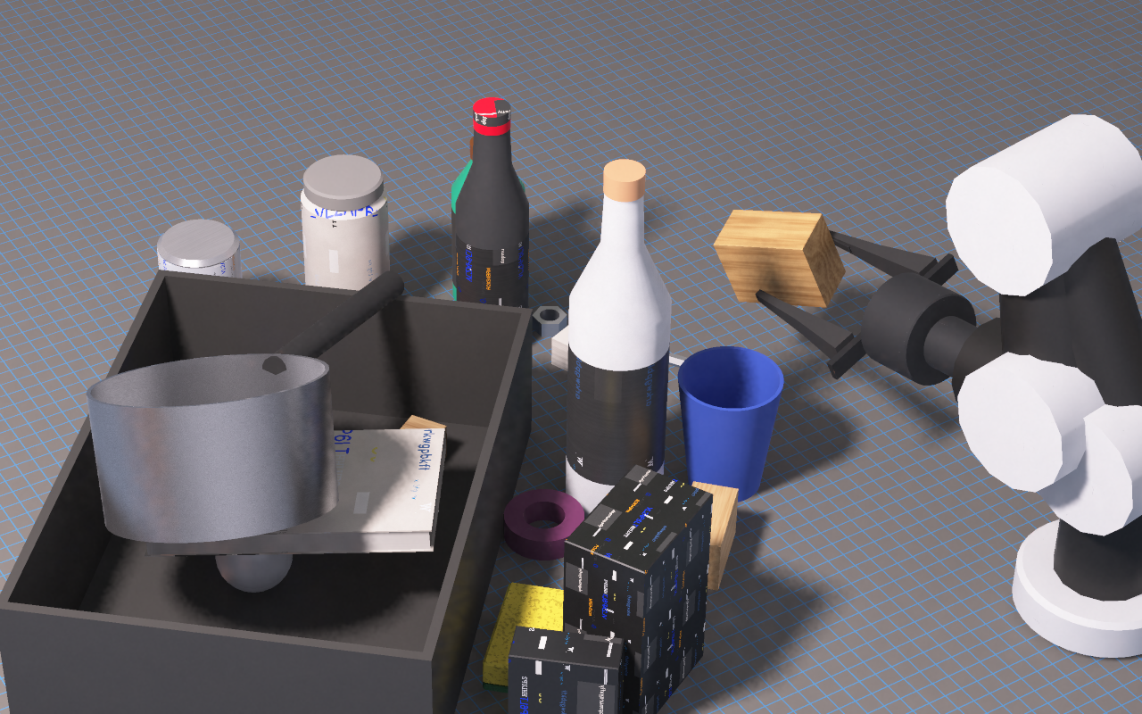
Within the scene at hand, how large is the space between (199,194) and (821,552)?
713 millimetres

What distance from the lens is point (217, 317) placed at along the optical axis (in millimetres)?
2107

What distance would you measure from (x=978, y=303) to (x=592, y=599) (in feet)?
2.028

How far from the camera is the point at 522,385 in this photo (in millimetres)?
2051

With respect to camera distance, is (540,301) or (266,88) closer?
(540,301)

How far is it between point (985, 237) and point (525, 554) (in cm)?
43.2

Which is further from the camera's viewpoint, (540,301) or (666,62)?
(666,62)

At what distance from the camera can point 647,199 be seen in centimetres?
240.3

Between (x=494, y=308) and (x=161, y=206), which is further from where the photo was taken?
(x=161, y=206)

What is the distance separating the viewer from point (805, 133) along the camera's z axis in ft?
8.190

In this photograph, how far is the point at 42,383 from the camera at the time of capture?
2173 millimetres

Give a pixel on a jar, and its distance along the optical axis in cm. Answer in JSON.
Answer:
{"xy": [344, 222], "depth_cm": 213.3}

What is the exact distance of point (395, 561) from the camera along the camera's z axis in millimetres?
2000

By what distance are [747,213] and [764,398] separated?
6.14 inches

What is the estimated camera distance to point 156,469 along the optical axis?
1.789 m

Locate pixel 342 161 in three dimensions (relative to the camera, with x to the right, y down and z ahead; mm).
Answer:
(-187, -159, 2163)

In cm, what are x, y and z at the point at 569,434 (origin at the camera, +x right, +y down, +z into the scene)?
(-0.1, 5.9, 202.0)

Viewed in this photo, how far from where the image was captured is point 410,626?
194.3 cm
